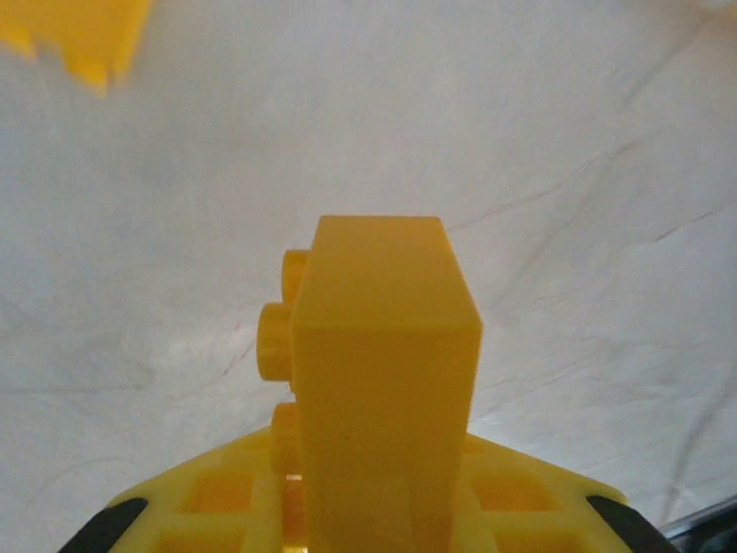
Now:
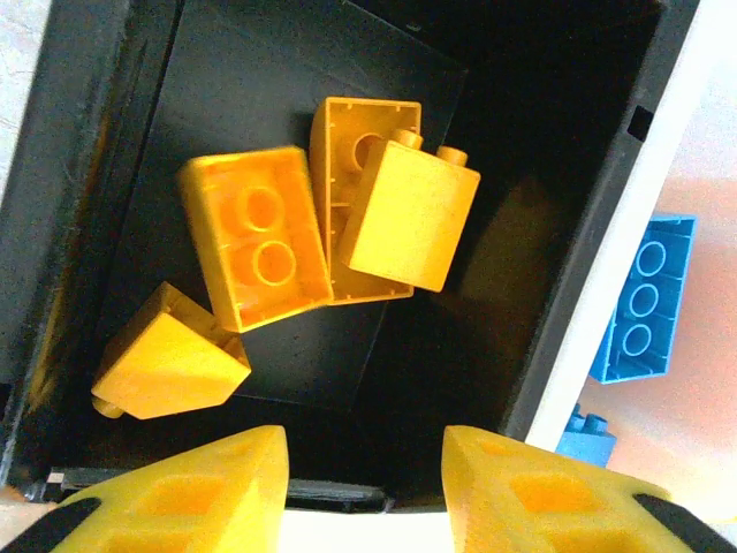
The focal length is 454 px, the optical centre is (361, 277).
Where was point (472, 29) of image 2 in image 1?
out of view
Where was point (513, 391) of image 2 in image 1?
moved
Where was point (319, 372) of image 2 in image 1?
out of view
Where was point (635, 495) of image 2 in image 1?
on the gripper
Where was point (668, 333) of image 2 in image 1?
out of view
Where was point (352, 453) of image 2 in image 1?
out of view
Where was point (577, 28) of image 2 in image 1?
out of view
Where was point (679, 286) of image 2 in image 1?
out of view
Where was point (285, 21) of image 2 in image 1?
out of view
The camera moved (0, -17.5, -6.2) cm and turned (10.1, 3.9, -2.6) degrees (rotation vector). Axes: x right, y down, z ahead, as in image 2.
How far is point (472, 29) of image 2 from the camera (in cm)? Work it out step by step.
Same point in image 1: out of view, so can't triangulate
Depth ≈ 14.2 cm
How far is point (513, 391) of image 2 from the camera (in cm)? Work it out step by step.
Same point in image 1: it moved, so can't triangulate
Depth ≈ 11.6 cm
